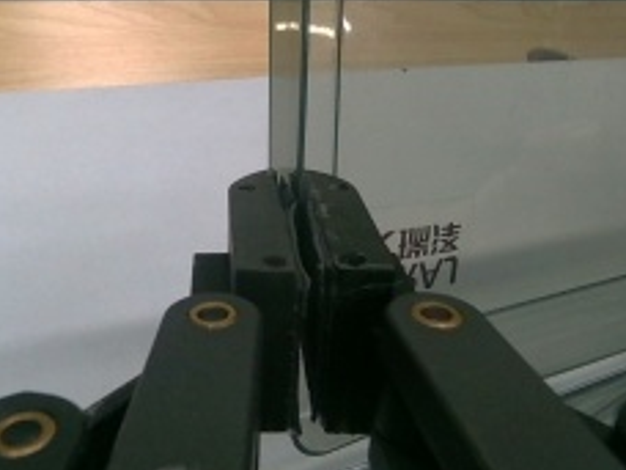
If I'm looking through this camera, how far away is the lid at (577, 185) (inches)? Tell me briefly. The depth is 7.1 inches.
depth of the spot at (424, 210)
Measure in inches. Tell me briefly. 5.8 inches or so.
Camera-wise, the spot at (146, 45) or the spot at (124, 116), which is closer? Tell me briefly. The spot at (124, 116), it seems.
Compared with the spot at (281, 314), is the spot at (599, 149) closer to the camera? No
Between the spot at (86, 37) and the spot at (363, 366), which is nearer the lens? Tell me briefly. The closer one is the spot at (363, 366).
Compute the norm of the vector from the spot at (424, 210) to the spot at (124, 116). Measure in inches. Tell me briefly. Estimated: 5.0 inches.
